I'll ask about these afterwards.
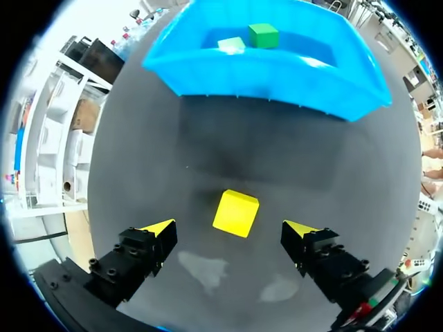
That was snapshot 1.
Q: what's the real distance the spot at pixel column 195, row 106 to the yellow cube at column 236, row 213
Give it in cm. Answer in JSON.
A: {"answer_cm": 12.6}
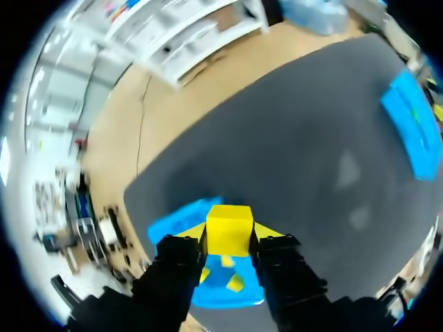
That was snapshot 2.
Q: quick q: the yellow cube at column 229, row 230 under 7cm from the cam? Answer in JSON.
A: {"answer": false}
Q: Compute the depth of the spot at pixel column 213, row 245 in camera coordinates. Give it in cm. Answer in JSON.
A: {"answer_cm": 10.9}
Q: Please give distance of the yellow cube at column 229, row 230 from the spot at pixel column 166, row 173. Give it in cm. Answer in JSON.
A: {"answer_cm": 26.5}
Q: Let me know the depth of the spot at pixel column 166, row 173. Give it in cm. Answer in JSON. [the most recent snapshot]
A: {"answer_cm": 32.5}
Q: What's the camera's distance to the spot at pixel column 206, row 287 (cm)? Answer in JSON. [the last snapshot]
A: {"answer_cm": 27.4}
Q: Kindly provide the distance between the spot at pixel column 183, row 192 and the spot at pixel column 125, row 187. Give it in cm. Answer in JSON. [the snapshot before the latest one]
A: {"answer_cm": 9.4}
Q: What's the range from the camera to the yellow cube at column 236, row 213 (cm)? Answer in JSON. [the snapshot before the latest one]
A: {"answer_cm": 11.2}
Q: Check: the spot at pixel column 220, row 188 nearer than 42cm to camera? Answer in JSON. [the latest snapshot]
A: {"answer": true}
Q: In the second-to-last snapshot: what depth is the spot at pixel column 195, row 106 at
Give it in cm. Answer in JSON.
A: {"answer_cm": 15.6}
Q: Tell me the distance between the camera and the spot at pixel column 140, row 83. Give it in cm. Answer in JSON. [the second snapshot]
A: {"answer_cm": 146.2}
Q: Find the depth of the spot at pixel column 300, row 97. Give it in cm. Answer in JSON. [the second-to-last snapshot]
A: {"answer_cm": 11.8}
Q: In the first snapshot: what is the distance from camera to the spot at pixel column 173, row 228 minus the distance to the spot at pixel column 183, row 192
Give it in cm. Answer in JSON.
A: {"answer_cm": -5.2}
